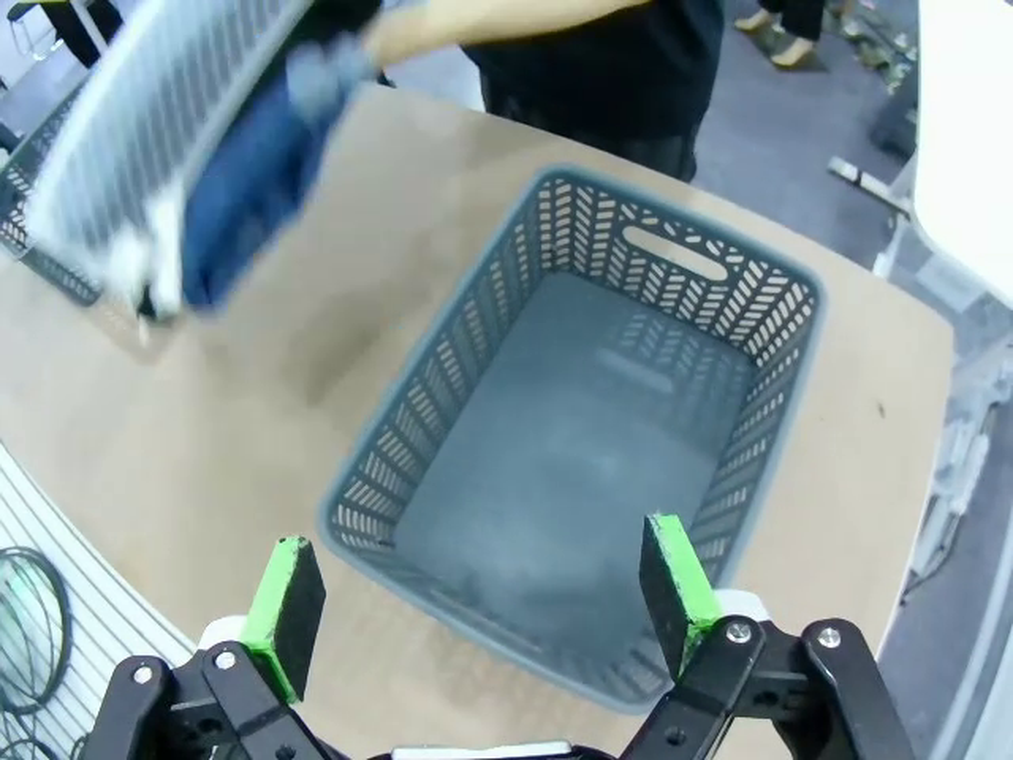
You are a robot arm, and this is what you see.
The plain black garment at (627,75) sits 578 mm from the camera.
The estimated width of the grey basket at (595,387) is 222 mm.
The grey basket at (595,387) is at a depth of 460 mm.
